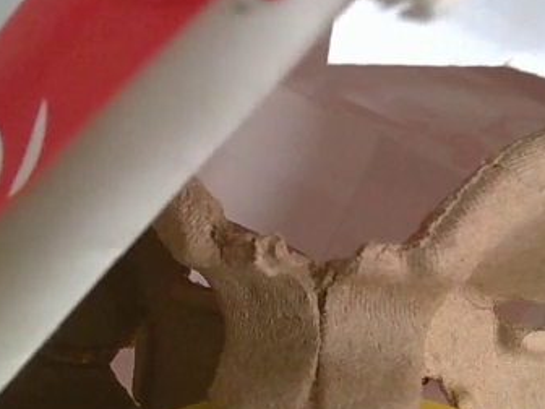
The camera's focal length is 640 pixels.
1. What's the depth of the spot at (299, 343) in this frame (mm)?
70 mm
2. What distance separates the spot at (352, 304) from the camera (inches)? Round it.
3 in
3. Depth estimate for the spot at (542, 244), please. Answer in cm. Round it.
9 cm
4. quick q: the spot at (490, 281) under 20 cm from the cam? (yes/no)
yes
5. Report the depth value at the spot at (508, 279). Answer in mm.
104 mm
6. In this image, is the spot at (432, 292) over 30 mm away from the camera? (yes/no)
yes
